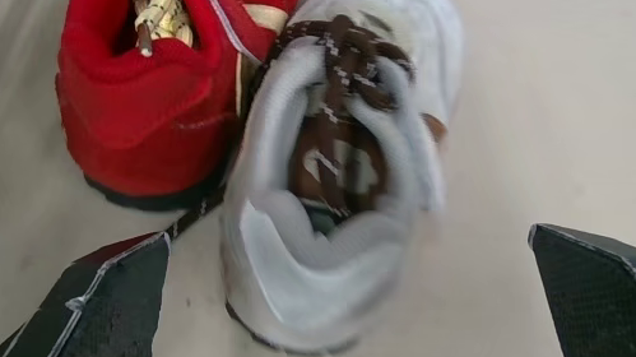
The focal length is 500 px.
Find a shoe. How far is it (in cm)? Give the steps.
Pixel: (338, 170)
Endpoints: (245, 135), (443, 189)
Span in pixels = sqrt((443 - 245)^2 + (189 - 135)^2) = 205 px
Physical span: about 5.8 cm
Depth = focal length * physical span / span in pixels = 500 * 5.8 / 205 = 14.1 cm
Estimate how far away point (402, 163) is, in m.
0.136
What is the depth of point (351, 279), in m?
0.131
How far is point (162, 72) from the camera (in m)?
0.140
